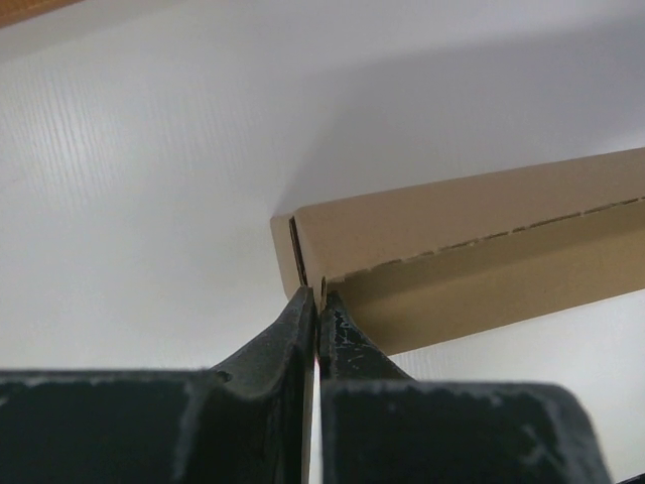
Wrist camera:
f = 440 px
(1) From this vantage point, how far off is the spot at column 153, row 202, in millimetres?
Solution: 326 millimetres
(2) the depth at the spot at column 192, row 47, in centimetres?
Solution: 32.5 centimetres
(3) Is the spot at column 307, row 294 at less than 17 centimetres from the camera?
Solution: yes
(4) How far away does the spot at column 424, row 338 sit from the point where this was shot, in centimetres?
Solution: 18.6 centimetres
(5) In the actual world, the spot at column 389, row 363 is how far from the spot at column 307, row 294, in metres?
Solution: 0.054 metres
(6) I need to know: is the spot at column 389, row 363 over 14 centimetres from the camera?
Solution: no
